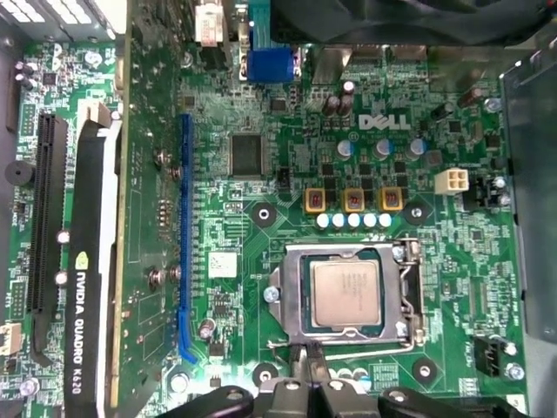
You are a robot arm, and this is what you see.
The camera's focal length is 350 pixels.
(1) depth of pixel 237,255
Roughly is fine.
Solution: approximately 0.16 metres
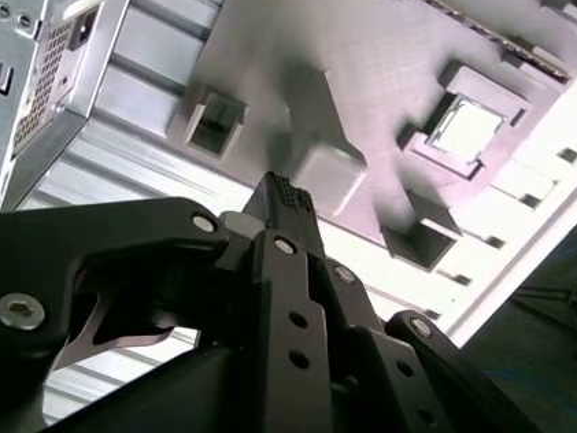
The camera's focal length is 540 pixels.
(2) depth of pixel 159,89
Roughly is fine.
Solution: approximately 0.36 metres
